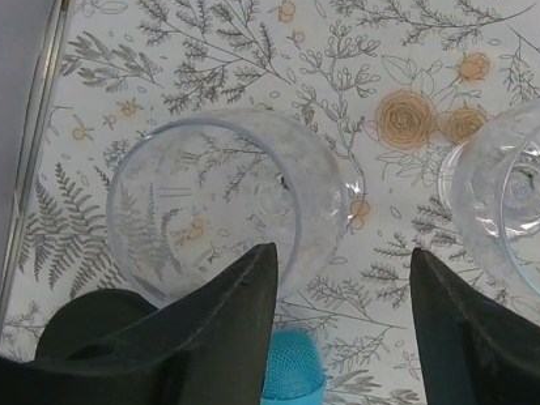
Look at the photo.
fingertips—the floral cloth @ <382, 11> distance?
Around 0.235 meters, I'd say.

